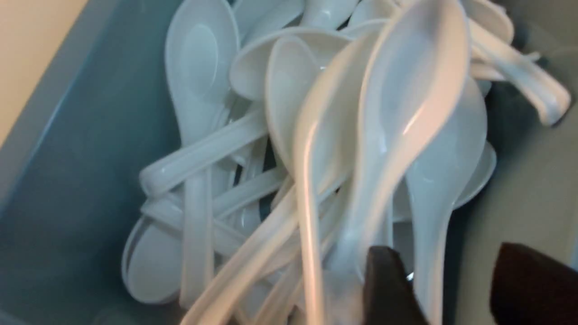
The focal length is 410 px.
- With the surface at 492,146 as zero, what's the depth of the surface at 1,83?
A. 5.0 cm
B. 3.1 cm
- A
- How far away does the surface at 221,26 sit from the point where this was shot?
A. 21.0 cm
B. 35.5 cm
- A
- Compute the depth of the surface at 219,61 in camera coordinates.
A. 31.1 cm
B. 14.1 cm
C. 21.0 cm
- C
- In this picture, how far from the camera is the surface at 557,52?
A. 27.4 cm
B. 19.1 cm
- B
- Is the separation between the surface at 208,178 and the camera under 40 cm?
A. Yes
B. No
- A
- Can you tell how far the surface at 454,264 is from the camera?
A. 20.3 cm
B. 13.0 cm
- A
